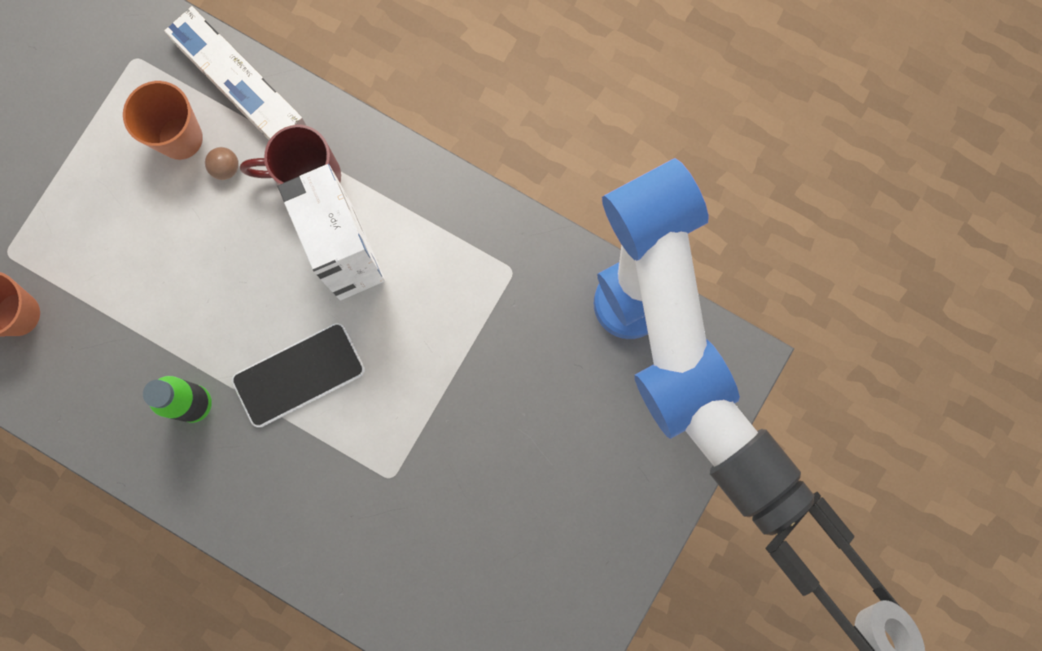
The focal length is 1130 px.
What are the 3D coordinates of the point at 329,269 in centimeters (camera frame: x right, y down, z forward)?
(-20.5, -6.0, 120.6)

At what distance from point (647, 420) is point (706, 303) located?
0.520ft

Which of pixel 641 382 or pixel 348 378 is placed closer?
pixel 641 382

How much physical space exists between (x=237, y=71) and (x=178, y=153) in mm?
123

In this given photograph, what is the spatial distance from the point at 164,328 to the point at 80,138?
0.263 meters

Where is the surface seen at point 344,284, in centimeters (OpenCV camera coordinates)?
(-20.3, -4.7, 129.5)

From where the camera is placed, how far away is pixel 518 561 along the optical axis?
131.7 centimetres

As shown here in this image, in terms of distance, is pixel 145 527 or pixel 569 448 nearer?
pixel 569 448

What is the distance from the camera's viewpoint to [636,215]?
3.167 feet

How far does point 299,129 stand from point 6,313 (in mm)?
423

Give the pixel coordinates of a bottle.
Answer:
[177, 399]

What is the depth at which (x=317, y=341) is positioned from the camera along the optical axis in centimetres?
134.7

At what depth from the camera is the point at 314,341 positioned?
1347 mm

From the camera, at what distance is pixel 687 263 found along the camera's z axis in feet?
3.241

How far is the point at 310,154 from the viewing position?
1.386 meters

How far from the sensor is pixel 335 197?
3.932ft

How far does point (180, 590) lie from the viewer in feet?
6.349

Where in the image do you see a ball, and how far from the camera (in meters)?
(221, 163), 1.348 meters

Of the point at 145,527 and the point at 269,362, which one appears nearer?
the point at 269,362
